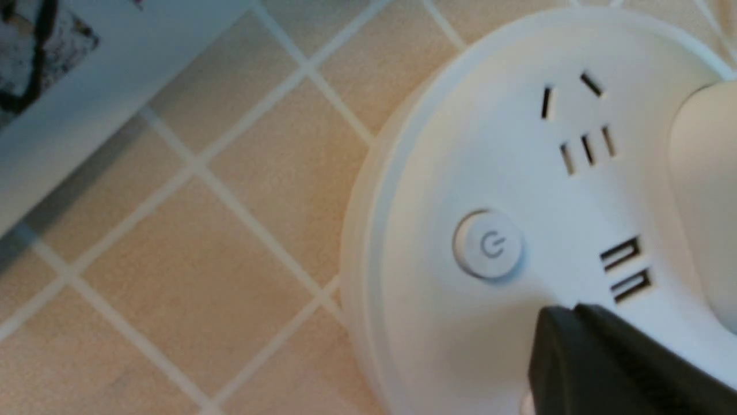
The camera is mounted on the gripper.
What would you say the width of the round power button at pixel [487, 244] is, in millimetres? 16 mm.
